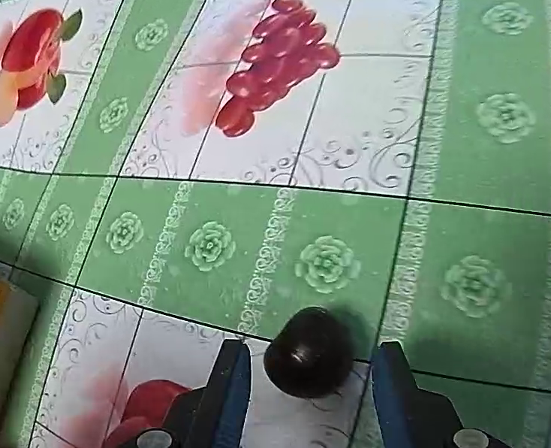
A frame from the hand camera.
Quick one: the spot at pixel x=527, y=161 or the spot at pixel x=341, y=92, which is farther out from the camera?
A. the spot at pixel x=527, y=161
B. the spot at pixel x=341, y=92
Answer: B. the spot at pixel x=341, y=92
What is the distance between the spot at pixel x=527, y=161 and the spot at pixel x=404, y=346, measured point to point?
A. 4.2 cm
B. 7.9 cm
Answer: B. 7.9 cm
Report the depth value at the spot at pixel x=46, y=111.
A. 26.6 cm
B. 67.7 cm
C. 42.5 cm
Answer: A. 26.6 cm
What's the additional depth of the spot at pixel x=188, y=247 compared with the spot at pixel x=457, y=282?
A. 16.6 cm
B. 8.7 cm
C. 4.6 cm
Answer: C. 4.6 cm
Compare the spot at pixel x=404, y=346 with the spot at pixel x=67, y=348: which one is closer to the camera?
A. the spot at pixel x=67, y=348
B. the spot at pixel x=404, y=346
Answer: B. the spot at pixel x=404, y=346
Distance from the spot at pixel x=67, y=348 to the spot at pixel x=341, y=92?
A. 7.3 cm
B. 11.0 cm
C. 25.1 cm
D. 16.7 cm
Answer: D. 16.7 cm
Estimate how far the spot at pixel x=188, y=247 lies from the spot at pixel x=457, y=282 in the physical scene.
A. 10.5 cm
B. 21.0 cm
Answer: A. 10.5 cm
